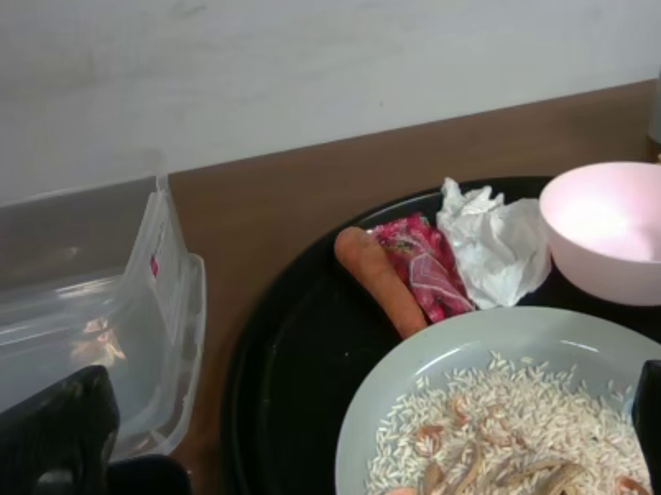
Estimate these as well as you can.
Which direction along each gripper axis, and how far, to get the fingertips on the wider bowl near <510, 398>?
right by 6.9 centimeters, down by 14.5 centimeters, forward by 13.8 centimeters

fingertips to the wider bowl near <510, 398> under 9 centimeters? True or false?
false

